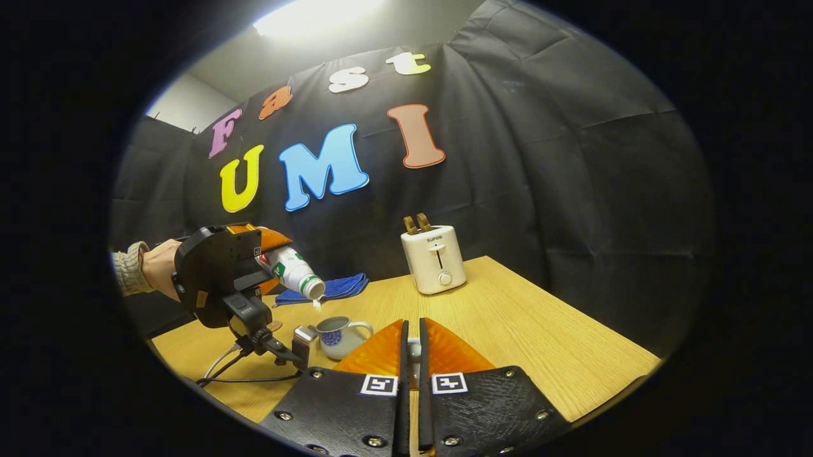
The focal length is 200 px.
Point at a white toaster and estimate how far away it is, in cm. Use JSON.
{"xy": [435, 260], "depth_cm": 43.3}
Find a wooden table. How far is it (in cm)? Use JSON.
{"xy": [559, 343], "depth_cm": 15.7}
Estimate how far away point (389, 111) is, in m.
0.66
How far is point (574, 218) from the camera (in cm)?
44.4
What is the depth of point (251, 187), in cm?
64.6
